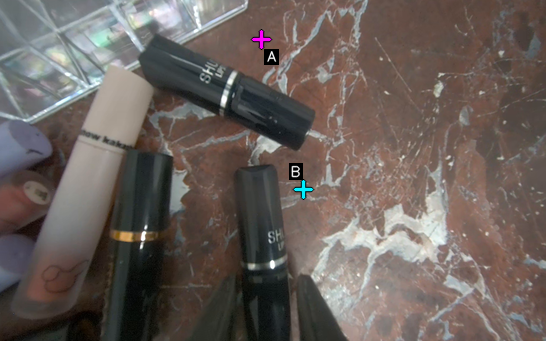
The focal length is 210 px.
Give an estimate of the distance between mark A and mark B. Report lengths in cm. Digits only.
7.8
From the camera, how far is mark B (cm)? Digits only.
10.9
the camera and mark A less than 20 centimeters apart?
Yes.
